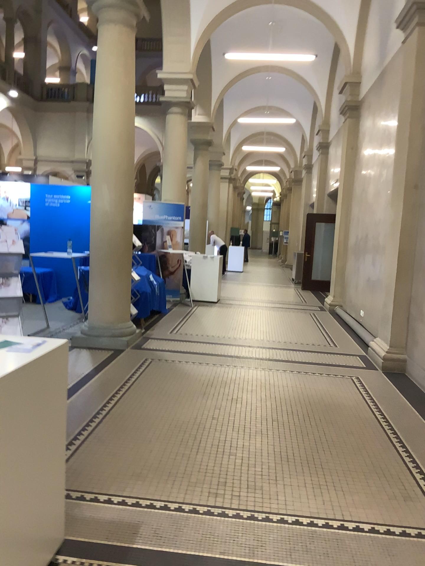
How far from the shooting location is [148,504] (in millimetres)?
2580

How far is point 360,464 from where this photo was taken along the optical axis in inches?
125

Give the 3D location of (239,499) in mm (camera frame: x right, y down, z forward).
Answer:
(156, 1269, 2688)

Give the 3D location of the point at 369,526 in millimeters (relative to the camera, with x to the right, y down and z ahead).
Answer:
(837, 1323, 2504)

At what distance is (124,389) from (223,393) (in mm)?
924

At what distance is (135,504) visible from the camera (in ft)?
8.44

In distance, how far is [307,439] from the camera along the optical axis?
11.5 feet

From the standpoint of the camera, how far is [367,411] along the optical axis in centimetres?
409

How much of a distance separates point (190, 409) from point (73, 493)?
4.95 ft

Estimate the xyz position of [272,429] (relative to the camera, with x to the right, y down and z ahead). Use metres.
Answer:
(0.47, 1.18, 3.67)

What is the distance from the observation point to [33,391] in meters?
1.83

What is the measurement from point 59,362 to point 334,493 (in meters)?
1.83

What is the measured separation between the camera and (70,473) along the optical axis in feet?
9.27

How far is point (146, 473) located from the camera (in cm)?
291

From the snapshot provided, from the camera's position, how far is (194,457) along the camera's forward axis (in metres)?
3.15
